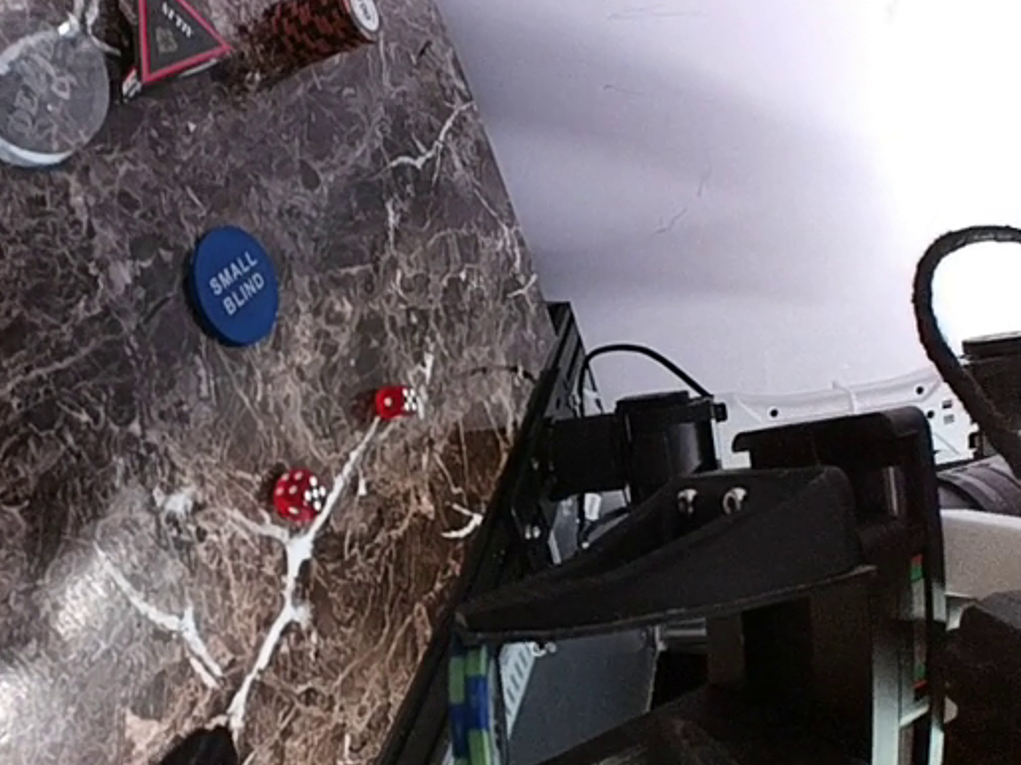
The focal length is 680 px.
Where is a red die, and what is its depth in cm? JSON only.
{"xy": [300, 496], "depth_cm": 26.3}
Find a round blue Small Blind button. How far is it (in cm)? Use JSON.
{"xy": [234, 278], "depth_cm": 26.0}
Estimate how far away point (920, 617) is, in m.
0.112
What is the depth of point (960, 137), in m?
0.469
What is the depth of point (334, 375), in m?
0.317
